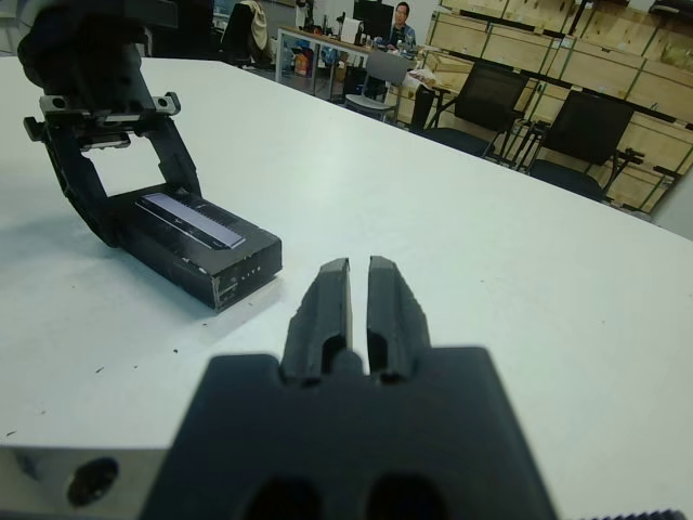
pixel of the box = (205, 247)
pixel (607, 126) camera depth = 194.3cm
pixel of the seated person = (404, 17)
